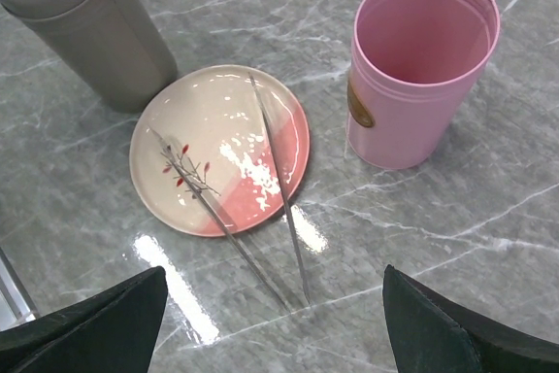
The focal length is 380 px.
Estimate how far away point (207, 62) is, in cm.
47.9
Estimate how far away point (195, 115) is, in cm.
45.3
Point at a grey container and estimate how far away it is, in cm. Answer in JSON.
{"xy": [107, 39], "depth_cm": 36.3}
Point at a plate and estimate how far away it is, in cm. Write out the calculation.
Position in the image: (206, 114)
Endpoints: (140, 196), (300, 105)
Apparent span = sqrt((300 - 140)**2 + (196 - 105)**2) = 184 px
True span ~ 20.9 cm
Depth = focal length * true span / apparent span = 380 * 20.9 / 184 = 43.2 cm
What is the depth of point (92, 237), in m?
0.44
